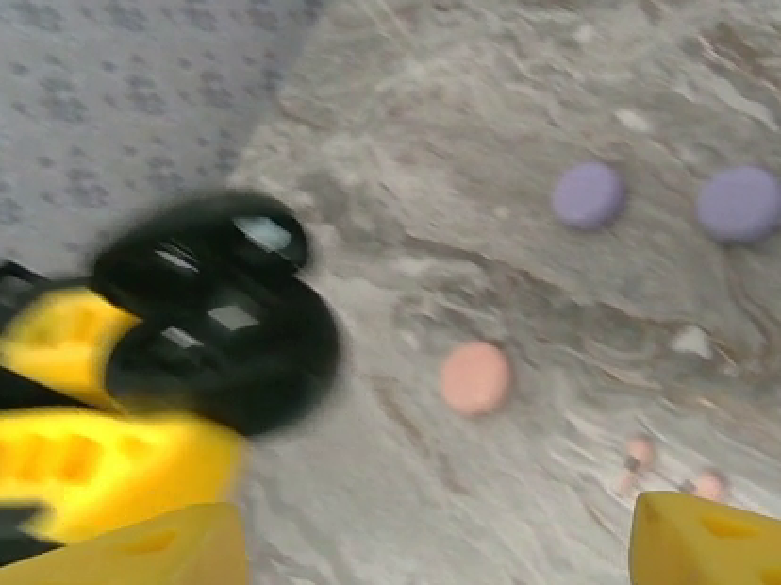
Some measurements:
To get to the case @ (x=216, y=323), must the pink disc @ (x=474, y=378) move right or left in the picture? Left.
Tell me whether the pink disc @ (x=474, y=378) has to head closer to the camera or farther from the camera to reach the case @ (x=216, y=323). Closer.
